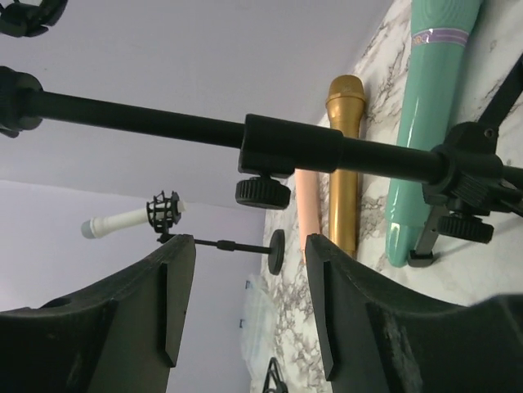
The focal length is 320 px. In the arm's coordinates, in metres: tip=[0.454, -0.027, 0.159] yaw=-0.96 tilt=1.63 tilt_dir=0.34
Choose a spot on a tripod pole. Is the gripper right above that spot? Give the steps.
Tripod pole: pixel (286, 143)
Where the gripper would land: (522, 286)
Error right in the picture ≈ 0.050 m (as if seen from straight overhead; perspective puts the point's pixel left of the landing spot)
Error up in the picture ≈ 0.003 m
Picture right, in the arm's axes = (cos(yaw), sin(yaw)) = (cos(-0.96), sin(-0.96)) = (0.574, -0.819)
Picture up, in the arm's axes = (-sin(yaw), cos(yaw)) = (0.819, 0.574)
Move = error right · picture right + error up · picture up = 0.050 · (0.574, -0.819) + 0.003 · (0.819, 0.574) = (0.031, -0.039) m
Target = tip + move = (0.454, -0.027) + (0.031, -0.039) = (0.485, -0.066) m
Distance to move = √(0.031² + (-0.039)²) = 0.050 m
Lined up (within 0.02 m)? 0.050 ≥ 0.02, so no
